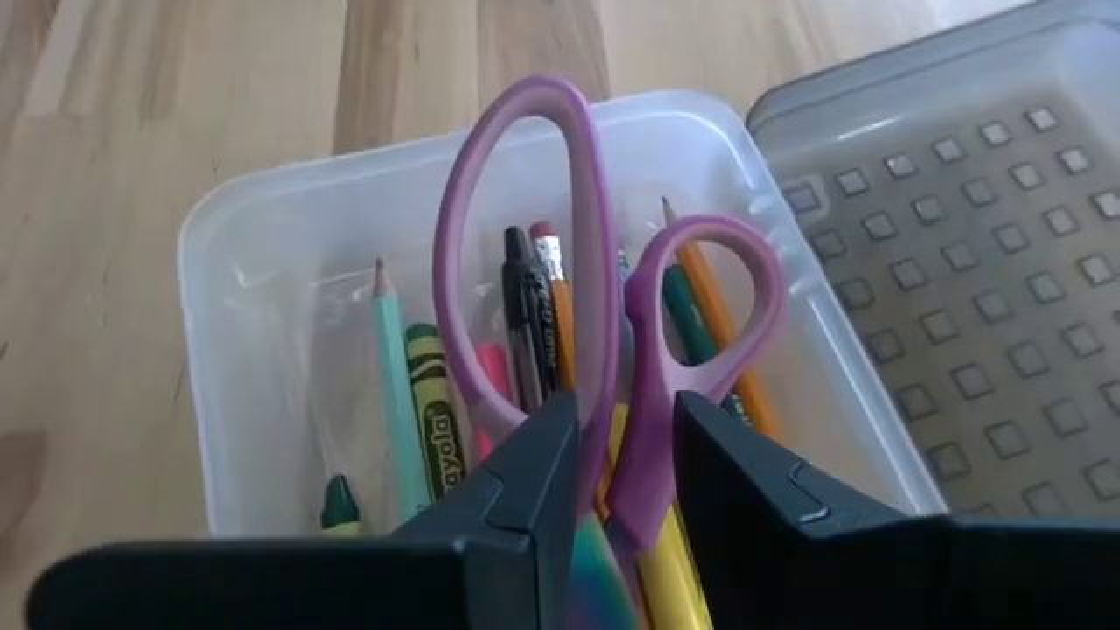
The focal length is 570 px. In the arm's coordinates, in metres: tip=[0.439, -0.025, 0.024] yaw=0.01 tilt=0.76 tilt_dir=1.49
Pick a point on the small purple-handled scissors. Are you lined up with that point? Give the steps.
Small purple-handled scissors: pixel (527, 230)
Going straight down, the gripper lands at: (625, 412)
Gap right in the picture ≈ -0.020 m
Gap up in the picture ≈ 0.054 m
Picture right, in the arm's axes = (cos(yaw), sin(yaw)) = (cos(0.01), sin(0.01)) = (1.000, 0.010)
Picture up, in the arm's axes = (-sin(yaw), cos(yaw)) = (-0.010, 1.000)
Move = gap right * picture right + gap up * picture up = -0.020 * (1.000, 0.010) + 0.054 * (-0.010, 1.000) = (-0.021, 0.054) m
Target = tip + move = (0.439, -0.025) + (-0.021, 0.054) = (0.418, 0.029) m
Distance to move = sqrt((-0.021)^2 + 0.054^2) = 0.058 m
Lined up (within 0.02 m)? 0.058 >= 0.02, so no
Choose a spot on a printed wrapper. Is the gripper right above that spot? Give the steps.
Printed wrapper: pixel (440, 420)
Going straight down, the gripper lands at: (625, 412)
Gap right in the picture ≈ -0.038 m
Gap up in the picture ≈ 0.002 m
Picture right, in the arm's axes = (cos(yaw), sin(yaw)) = (cos(0.01), sin(0.01)) = (1.000, 0.010)
Picture up, in the arm's axes = (-sin(yaw), cos(yaw)) = (-0.010, 1.000)
Move = gap right * picture right + gap up * picture up = -0.038 * (1.000, 0.010) + 0.002 * (-0.010, 1.000) = (-0.038, 0.002) m
Target = tip + move = (0.439, -0.025) + (-0.038, 0.002) = (0.401, -0.023) m
Distance to move = sqrt((-0.038)^2 + 0.002^2) = 0.038 m
Lined up (within 0.02 m)? 0.038 >= 0.02, so no
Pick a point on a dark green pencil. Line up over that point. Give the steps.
Dark green pencil: pixel (683, 315)
Going straight down, the gripper lands at: (625, 412)
Gap right in the picture ≈ 0.018 m
Gap up in the picture ≈ 0.028 m
Picture right, in the arm's axes = (cos(yaw), sin(yaw)) = (cos(0.01), sin(0.01)) = (1.000, 0.010)
Picture up, in the arm's axes = (-sin(yaw), cos(yaw)) = (-0.010, 1.000)
Move = gap right * picture right + gap up * picture up = 0.018 * (1.000, 0.010) + 0.028 * (-0.010, 1.000) = (0.018, 0.028) m
Target = tip + move = (0.439, -0.025) + (0.018, 0.028) = (0.457, 0.003) m
Distance to move = sqrt(0.018^2 + 0.028^2) = 0.033 m
Lined up to begin with (within 0.02 m)? 0.033 >= 0.02, so no
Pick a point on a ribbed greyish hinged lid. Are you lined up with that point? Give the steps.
Ribbed greyish hinged lid: pixel (980, 230)
Going straight down, the gripper lands at: (625, 412)
Gap right in the picture ≈ 0.117 m
Gap up in the picture ≈ 0.065 m
Picture right, in the arm's axes = (cos(yaw), sin(yaw)) = (cos(0.01), sin(0.01)) = (1.000, 0.010)
Picture up, in the arm's axes = (-sin(yaw), cos(yaw)) = (-0.010, 1.000)
Move = gap right * picture right + gap up * picture up = 0.117 * (1.000, 0.010) + 0.065 * (-0.010, 1.000) = (0.116, 0.066) m
Target = tip + move = (0.439, -0.025) + (0.116, 0.066) = (0.555, 0.041) m
Distance to move = sqrt(0.116^2 + 0.066^2) = 0.133 m
Lined up (within 0.02 m)? 0.133 >= 0.02, so no
